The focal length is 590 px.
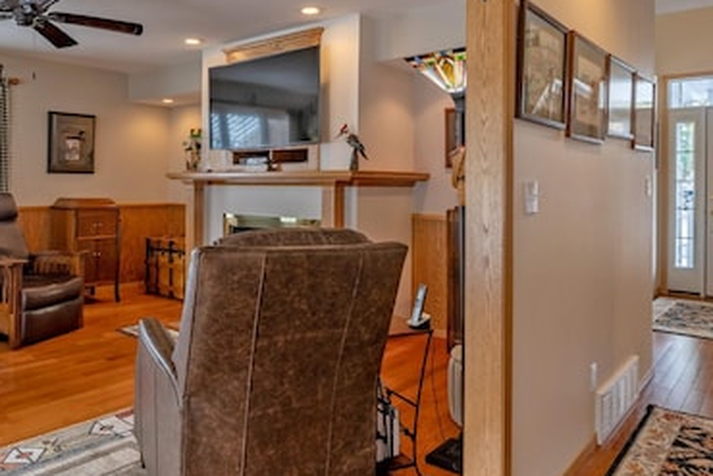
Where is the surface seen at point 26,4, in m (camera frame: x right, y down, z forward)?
(-1.83, -1.29, 2.99)

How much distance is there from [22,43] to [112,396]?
3.51 m

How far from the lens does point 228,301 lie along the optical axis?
5.28 ft

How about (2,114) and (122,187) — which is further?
(122,187)

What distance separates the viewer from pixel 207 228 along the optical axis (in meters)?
5.37

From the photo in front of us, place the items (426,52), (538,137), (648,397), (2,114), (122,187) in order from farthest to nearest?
(122,187) → (2,114) → (426,52) → (648,397) → (538,137)

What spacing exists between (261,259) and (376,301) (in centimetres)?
46

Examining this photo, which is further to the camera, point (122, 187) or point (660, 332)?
point (122, 187)

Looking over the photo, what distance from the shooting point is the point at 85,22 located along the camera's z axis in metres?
3.12

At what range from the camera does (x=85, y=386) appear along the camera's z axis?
3355 millimetres

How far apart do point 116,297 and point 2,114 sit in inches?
81.7

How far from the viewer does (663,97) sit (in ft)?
19.2

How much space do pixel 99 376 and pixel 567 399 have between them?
8.49ft

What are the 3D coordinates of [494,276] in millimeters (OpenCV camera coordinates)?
(416, 112, 1921)

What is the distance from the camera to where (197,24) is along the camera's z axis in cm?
443

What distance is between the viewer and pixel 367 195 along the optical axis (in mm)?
4499

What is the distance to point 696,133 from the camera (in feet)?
20.3

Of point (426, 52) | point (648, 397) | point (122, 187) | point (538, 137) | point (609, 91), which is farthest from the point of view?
point (122, 187)

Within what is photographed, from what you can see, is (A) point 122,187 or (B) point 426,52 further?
(A) point 122,187

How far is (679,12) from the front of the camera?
5134 mm

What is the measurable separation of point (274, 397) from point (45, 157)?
498 cm

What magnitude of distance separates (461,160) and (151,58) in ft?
13.7

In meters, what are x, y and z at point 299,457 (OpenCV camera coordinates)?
(-0.19, 0.68, 1.92)
